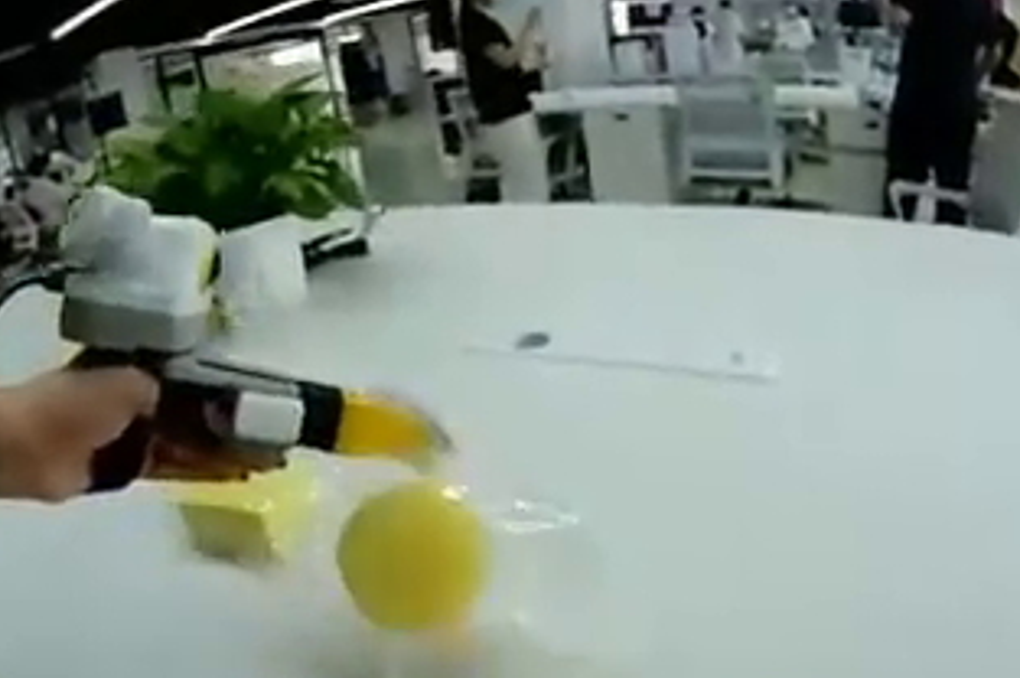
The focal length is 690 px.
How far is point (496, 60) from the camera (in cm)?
284.8
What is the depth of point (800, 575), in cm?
35.8
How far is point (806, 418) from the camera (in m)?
0.494
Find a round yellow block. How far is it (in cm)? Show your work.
Location: (415, 545)
Edges: (337, 555), (490, 555)
Span in pixels = 490 - 337 = 153 px
Actual span: about 7.6 cm
Depth = focal length * actual span / span in pixels = 690 * 7.6 / 153 = 34.3 cm
